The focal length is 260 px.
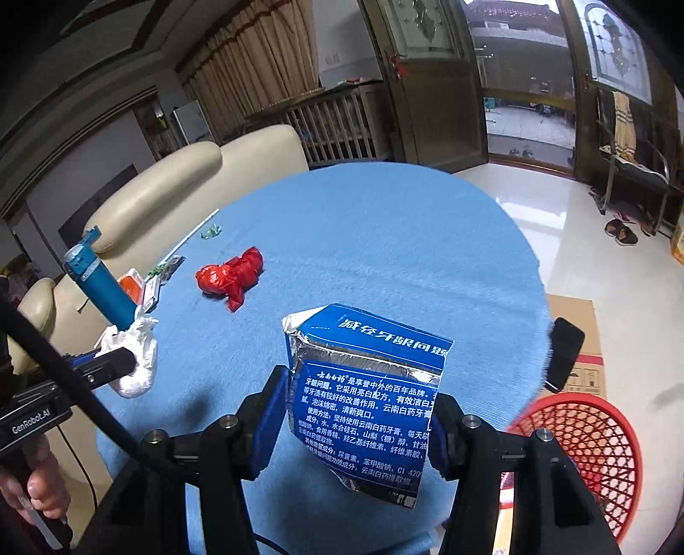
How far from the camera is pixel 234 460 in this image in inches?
2.41

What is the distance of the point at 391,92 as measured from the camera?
1.31 m

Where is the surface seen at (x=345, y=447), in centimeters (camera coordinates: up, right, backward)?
(-5.5, 0.0, -8.9)

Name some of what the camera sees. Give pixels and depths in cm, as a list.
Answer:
- blue carton (367, 396): 9.2 cm

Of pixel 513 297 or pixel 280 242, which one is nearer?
pixel 513 297

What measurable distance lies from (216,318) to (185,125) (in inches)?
169.77

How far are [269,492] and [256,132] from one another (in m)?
1.08

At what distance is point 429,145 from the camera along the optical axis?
1.67 m

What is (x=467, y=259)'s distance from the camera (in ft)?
0.99

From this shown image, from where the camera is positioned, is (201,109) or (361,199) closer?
(361,199)

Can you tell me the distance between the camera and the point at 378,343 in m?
0.10

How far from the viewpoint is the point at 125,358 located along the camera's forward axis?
12.2 centimetres

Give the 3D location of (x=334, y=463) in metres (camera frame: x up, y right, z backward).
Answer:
(-0.064, -0.004, -0.090)

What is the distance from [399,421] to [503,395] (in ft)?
0.51

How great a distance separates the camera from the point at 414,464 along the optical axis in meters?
0.08

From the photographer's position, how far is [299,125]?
198.5cm

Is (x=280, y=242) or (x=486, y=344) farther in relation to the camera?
(x=280, y=242)

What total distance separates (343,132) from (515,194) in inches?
56.92
